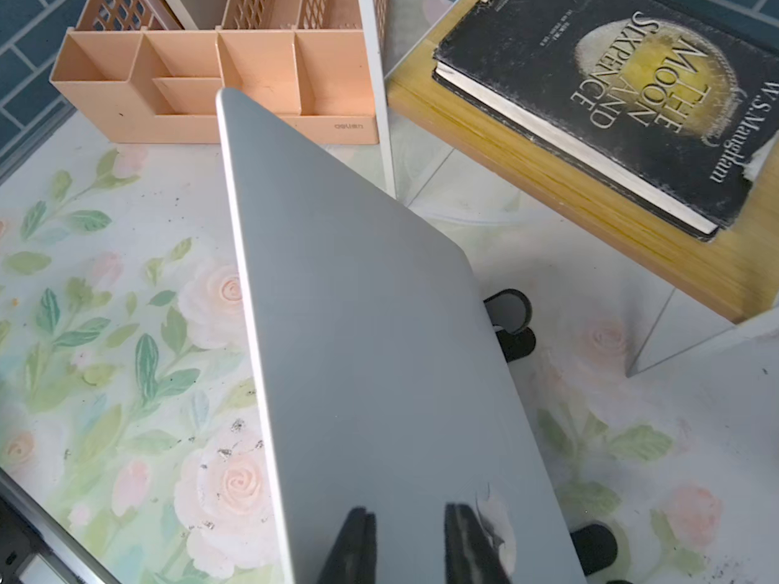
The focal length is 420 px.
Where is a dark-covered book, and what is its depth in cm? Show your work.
Pixel: (631, 86)
Edge pixels: (477, 4), (758, 152)
Size in the image = sqrt((758 - 477)^2 + (152 - 4)^2) = 318 px
Real size ≈ 20.9 cm
Distance from the camera = focal length * real size / size in the image = 420 * 20.9 / 318 = 27.6 cm
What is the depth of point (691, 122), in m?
0.27
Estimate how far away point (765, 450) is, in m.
0.38
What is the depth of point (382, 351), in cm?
14.0
